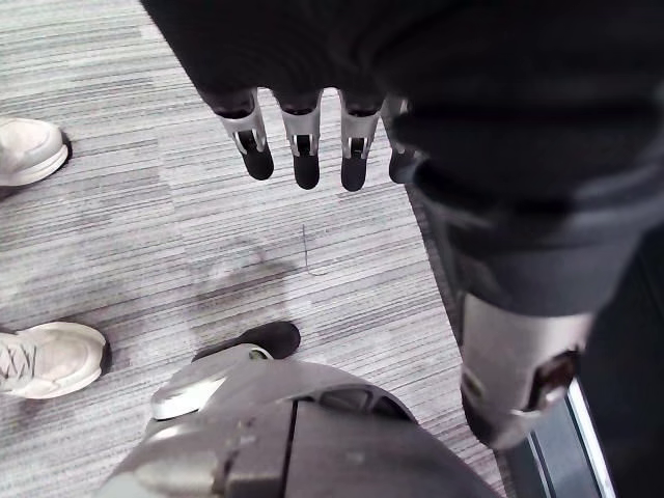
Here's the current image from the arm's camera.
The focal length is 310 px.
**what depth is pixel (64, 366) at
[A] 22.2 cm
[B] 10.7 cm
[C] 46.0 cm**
C

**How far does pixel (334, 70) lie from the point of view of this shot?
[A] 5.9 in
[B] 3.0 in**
B

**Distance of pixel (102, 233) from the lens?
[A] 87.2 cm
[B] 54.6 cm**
B

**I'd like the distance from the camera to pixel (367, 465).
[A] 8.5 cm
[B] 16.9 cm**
A

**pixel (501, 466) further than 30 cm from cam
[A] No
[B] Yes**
B

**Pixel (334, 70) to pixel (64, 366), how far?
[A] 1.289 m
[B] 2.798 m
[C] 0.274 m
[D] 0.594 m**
D

